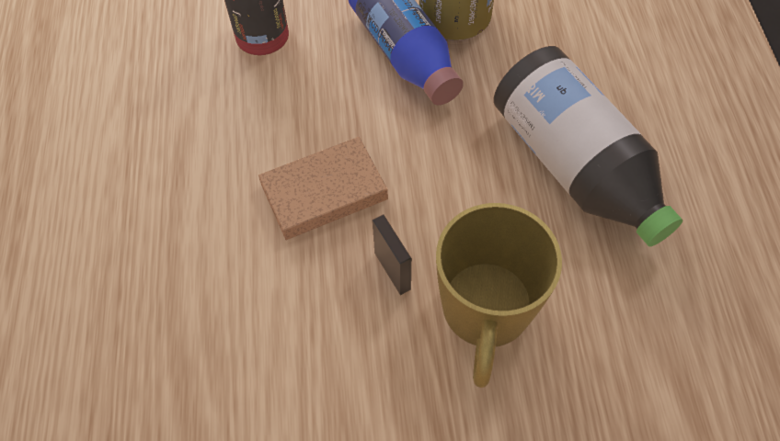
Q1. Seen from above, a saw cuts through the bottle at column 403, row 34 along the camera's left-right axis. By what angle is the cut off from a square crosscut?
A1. 27 degrees

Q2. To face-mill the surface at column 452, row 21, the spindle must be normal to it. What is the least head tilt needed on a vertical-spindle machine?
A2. 90 degrees

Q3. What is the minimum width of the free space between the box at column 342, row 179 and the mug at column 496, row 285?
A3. 81 millimetres

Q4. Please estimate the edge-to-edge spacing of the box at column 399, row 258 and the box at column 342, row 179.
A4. 38 millimetres

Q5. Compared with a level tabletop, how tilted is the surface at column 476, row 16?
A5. 90 degrees

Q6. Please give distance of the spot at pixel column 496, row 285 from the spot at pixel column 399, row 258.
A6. 84 millimetres

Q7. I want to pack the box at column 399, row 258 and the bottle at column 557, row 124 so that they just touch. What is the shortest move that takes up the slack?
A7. 134 millimetres

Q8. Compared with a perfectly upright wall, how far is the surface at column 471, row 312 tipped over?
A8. 3 degrees

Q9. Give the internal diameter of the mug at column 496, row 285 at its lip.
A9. 74 millimetres

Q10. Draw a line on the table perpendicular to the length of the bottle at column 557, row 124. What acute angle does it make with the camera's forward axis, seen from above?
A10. 59 degrees

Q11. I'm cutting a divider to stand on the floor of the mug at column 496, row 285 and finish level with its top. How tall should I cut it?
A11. 72 millimetres

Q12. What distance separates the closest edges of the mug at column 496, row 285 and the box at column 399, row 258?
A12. 18 millimetres

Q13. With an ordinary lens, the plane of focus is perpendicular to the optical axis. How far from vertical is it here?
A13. 61 degrees

